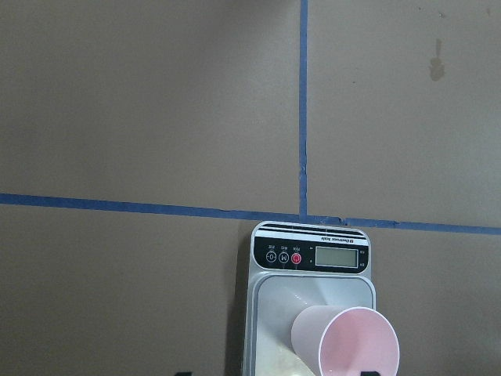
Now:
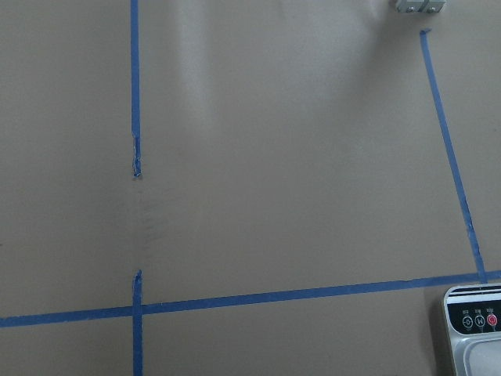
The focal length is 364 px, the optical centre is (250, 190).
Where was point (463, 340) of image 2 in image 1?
[262, 273]
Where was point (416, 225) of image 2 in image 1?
[247, 158]
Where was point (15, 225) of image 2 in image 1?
out of view
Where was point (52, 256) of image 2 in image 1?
out of view
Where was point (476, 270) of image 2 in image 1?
[298, 212]
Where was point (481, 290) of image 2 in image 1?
[292, 228]
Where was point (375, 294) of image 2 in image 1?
[187, 218]
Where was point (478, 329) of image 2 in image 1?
[280, 265]
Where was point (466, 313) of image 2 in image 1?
[272, 248]
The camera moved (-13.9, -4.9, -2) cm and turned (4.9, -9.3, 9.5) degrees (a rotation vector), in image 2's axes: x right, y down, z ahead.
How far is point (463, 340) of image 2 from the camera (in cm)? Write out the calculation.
Match in image 1: (262, 273)
Lens distortion: small
Without the rotation = (262, 273) rotated by (-4.9, 9.3, -9.5) degrees = (340, 300)
Parallax in x = 340 - 463 = -123 px
Pixels from centre = 340 - 250 = 90 px
Depth = (focal length * move right - pixels from centre * move ahead) / parallax = (364 * (-13.9) - 90 * (-2)) / (-123) = (-5059.6 - (-180)) / (-123) = -4879.6 / (-123) = 39.7 cm
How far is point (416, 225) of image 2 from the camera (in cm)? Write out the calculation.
Match in image 1: (247, 158)
Lens distortion: small
Without the rotation = (247, 158) rotated by (-4.9, 9.3, -9.5) degrees = (303, 185)
Parallax in x = 303 - 416 = -113 px
Pixels from centre = 303 - 250 = 53 px
Depth = (focal length * move right - pixels from centre * move ahead) / parallax = (364 * (-13.9) - 53 * (-2)) / (-113) = (-5059.6 - (-106)) / (-113) = -4953.6 / (-113) = 43.8 cm
